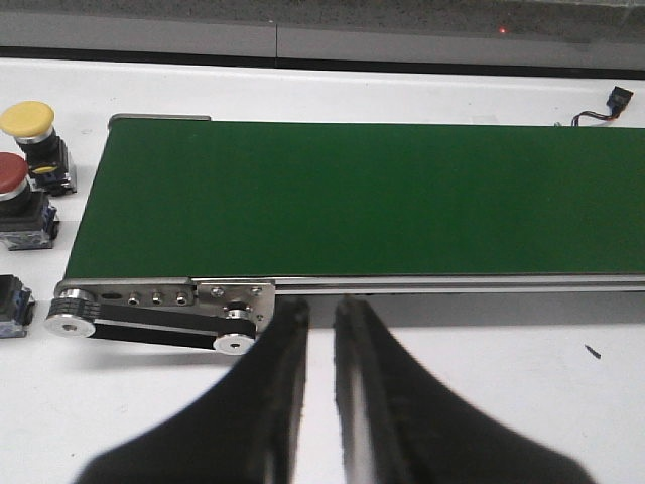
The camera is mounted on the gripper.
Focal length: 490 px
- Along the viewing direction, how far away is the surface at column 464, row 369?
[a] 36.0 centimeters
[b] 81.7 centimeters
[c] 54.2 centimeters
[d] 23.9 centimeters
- a
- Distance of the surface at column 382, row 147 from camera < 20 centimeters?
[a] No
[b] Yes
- a
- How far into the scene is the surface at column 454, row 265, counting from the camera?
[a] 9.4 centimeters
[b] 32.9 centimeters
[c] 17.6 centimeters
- b
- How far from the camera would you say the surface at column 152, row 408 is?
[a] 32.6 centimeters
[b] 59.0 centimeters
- a
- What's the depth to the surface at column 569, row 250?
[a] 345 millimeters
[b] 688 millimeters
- a
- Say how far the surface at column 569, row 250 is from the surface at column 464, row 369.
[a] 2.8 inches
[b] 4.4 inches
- b
